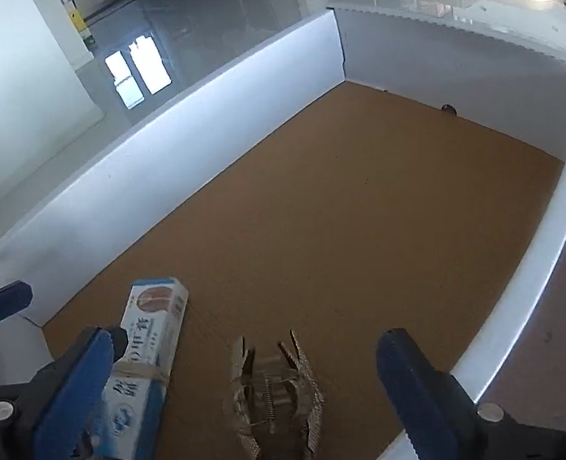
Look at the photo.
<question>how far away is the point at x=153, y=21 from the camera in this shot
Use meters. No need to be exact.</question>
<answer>Around 3.1 meters</answer>
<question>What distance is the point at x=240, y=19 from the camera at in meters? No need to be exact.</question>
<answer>Around 2.5 meters</answer>
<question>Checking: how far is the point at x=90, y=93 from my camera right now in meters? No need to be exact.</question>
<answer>Around 2.3 meters</answer>
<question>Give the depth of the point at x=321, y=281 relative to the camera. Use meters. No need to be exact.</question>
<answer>Around 0.3 meters</answer>
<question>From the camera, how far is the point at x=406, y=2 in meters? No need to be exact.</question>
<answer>Around 2.0 meters</answer>
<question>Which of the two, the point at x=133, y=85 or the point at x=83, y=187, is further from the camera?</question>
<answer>The point at x=133, y=85</answer>
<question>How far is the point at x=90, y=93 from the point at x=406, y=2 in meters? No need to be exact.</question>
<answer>Around 2.2 meters</answer>
